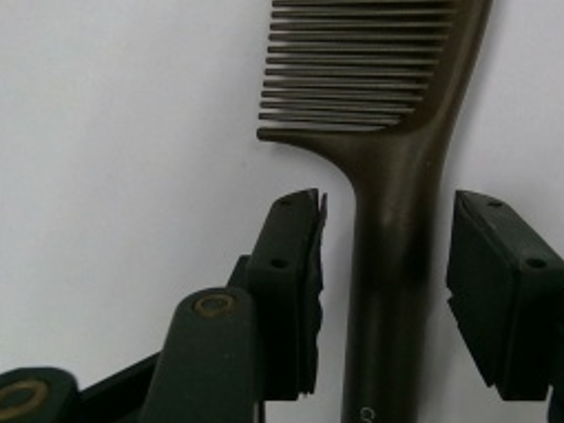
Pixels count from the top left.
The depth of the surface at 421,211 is 94 millimeters.
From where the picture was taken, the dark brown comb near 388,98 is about 95 millimeters away.
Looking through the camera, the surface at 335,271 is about 121 millimeters away.
